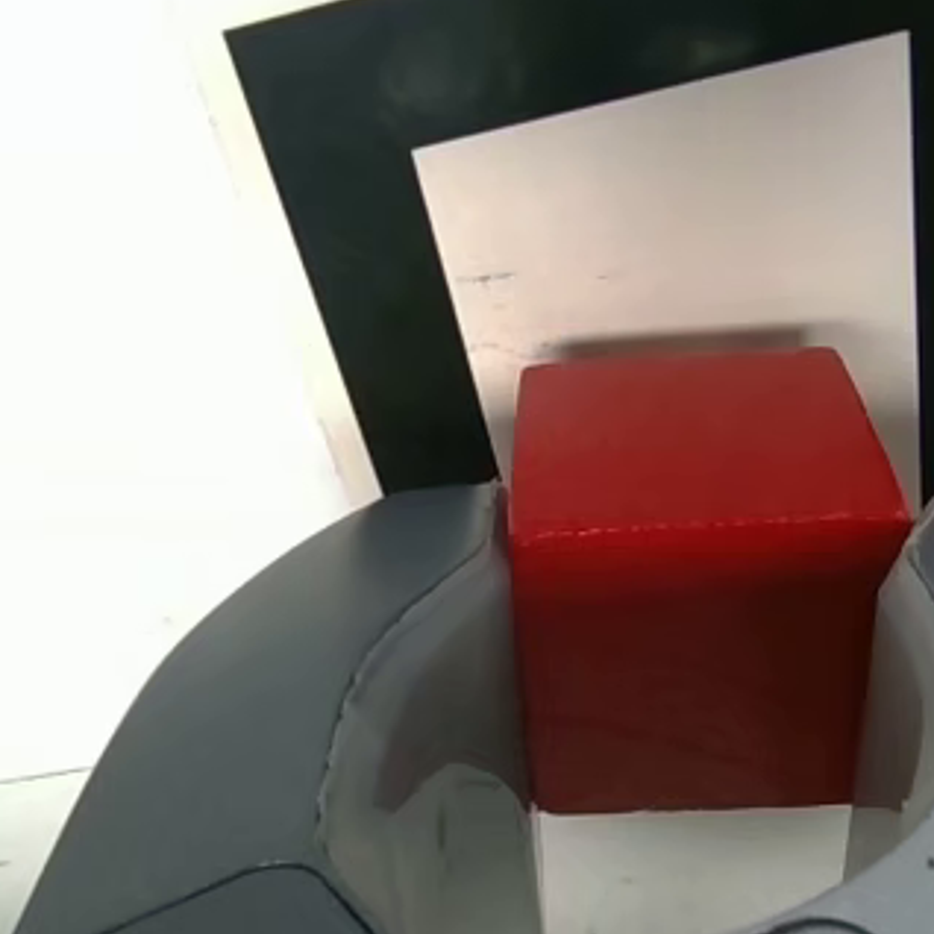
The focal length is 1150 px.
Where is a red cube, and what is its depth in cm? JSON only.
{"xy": [697, 583], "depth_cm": 11.2}
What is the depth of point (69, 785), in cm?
21.3
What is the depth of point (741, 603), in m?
0.113
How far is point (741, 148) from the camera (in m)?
0.143
